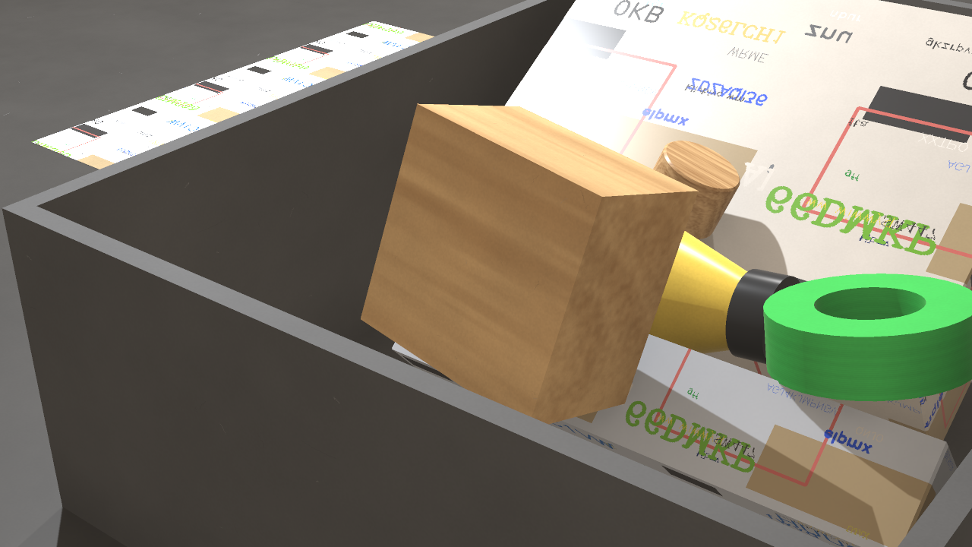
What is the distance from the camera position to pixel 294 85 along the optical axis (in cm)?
86.3

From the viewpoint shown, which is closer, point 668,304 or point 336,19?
point 668,304

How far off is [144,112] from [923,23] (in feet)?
1.610

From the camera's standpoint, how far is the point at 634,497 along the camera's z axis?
0.292 m

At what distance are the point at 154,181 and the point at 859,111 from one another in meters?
0.267

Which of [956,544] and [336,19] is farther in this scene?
[336,19]

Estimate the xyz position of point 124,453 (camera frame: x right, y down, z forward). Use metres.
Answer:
(-0.119, 0.059, 0.432)

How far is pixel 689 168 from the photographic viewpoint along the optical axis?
0.480m

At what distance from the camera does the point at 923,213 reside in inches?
18.68

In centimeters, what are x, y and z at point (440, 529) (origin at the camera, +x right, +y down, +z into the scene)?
(-1.2, 6.6, 34.1)

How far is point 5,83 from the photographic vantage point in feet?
2.862

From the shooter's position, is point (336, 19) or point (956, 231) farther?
point (336, 19)

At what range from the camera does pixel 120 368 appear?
412 millimetres

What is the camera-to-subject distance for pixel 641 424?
0.399m

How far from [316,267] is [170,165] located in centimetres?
9.5

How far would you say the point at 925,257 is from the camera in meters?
0.465

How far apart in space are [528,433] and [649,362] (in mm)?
107

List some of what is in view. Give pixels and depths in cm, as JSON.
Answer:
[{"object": "block", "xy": [525, 258], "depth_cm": 36.4}]
